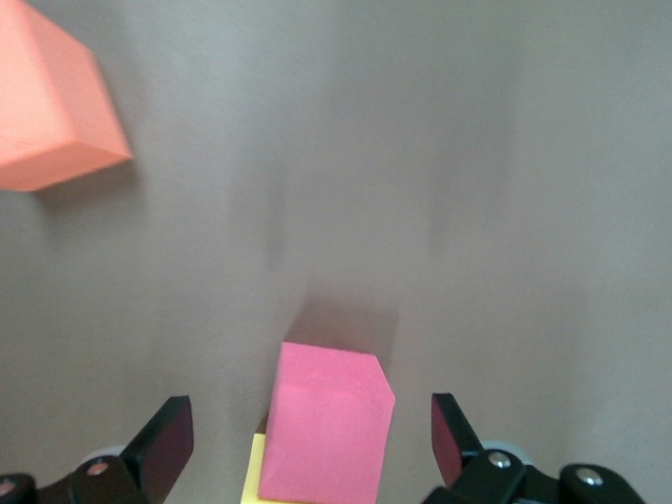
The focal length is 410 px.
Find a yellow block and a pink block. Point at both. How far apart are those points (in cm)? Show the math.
Yellow block: pixel (250, 488), depth ≈ 19.8 cm
Pink block: pixel (332, 403), depth ≈ 18.5 cm
Gap across the image ≈ 6.2 cm
Depth gap = 19.8 − 18.5 = 1.3 cm
Total distance = √(gap across the image² + depth gap²) = √(6.2² + 1.3²) = 6.3 cm
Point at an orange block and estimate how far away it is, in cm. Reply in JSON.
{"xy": [61, 133], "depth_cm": 17.4}
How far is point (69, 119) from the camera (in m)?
0.178
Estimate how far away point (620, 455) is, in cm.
27.7
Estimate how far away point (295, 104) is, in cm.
23.1
